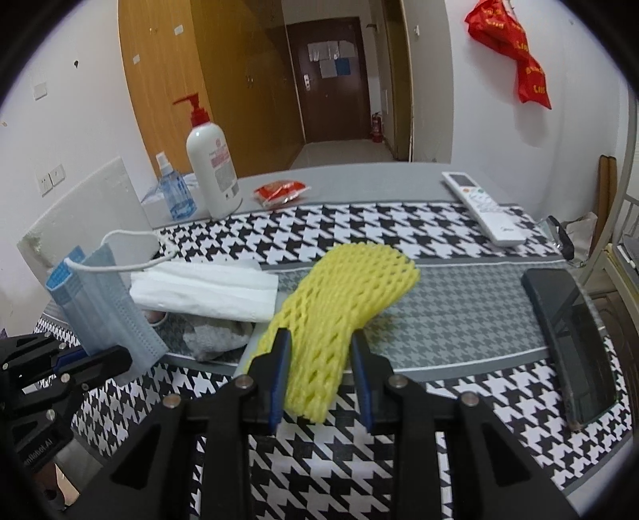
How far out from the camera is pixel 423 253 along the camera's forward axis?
234 mm

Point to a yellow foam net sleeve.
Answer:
[352, 288]

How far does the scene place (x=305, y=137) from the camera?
11.088ft

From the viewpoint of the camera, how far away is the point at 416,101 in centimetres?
138.2

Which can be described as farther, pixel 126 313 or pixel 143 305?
pixel 143 305

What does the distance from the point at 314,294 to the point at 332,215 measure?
0.19 meters

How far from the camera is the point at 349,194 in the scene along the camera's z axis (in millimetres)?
347

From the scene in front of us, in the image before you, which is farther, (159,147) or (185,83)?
(159,147)

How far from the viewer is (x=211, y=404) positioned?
6.7cm

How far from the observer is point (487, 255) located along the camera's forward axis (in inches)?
8.65

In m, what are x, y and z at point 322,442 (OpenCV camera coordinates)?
(0.001, 0.105, 0.125)

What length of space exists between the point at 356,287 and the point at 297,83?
12.574 feet

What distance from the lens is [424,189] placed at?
337mm

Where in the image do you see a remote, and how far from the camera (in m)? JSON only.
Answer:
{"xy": [483, 208], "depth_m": 0.250}

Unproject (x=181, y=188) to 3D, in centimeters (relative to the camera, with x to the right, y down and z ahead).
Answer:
(-24.1, -14.6, 36.0)

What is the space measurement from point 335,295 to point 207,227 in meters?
0.29

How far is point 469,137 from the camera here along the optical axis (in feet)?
3.03

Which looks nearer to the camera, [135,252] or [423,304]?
[423,304]

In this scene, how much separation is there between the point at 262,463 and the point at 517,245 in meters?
0.32
